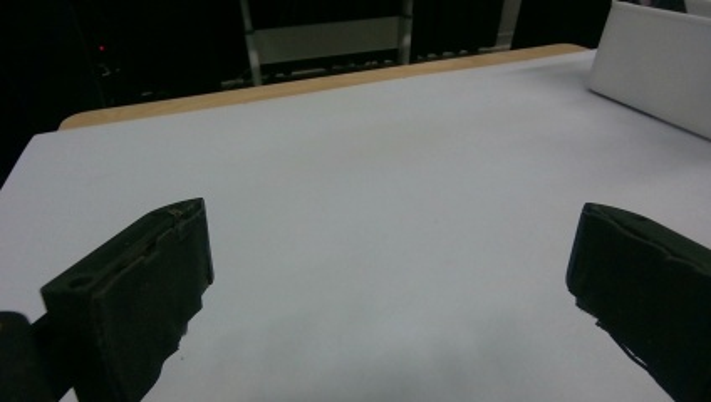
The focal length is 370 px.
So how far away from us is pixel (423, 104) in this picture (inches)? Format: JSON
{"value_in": 15.8}
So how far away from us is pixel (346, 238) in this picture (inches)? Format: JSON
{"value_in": 9.3}
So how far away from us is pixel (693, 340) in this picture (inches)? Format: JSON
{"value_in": 2.5}
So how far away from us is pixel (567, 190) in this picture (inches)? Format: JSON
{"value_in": 10.9}
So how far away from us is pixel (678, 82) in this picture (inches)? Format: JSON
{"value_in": 13.5}
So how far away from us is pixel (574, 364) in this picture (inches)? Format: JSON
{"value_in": 6.7}
